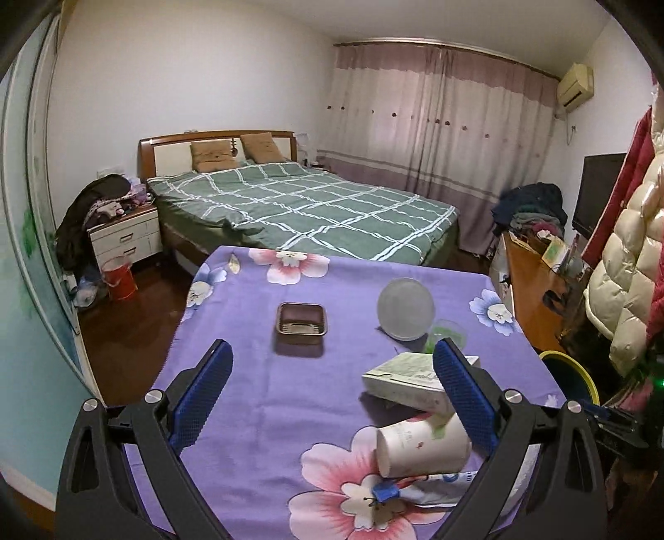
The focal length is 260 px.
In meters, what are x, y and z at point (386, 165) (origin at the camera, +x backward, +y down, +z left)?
(-3.019, -1.388, -0.729)

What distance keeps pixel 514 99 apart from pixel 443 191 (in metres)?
1.561

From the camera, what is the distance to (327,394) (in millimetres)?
282

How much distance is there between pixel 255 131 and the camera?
7.950ft

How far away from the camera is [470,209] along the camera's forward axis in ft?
8.466

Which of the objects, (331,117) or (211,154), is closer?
(211,154)

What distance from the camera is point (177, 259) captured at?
66.59 inches

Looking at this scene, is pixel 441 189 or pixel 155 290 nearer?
pixel 155 290

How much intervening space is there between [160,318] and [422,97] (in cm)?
343.6

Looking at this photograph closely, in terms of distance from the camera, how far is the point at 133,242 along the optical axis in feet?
4.806

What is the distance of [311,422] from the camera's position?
0.812 feet

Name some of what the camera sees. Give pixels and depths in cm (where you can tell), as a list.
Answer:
- bed [299, 207]: 150.4 cm
- green-lidded cup [447, 334]
- pale carton [408, 384]: 22.7 cm
- round frosted lid [405, 309]: 37.3 cm
- brown tray [301, 323]: 38.7 cm
- flat wrapper [435, 486]

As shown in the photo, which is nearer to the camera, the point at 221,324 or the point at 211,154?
the point at 221,324

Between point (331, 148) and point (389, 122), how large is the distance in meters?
0.914

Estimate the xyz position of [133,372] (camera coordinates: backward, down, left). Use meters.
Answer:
(-0.952, 0.509, 1.010)

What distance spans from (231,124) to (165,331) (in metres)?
2.089

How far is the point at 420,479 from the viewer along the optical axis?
6.59 inches

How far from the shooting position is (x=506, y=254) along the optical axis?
141.6 cm
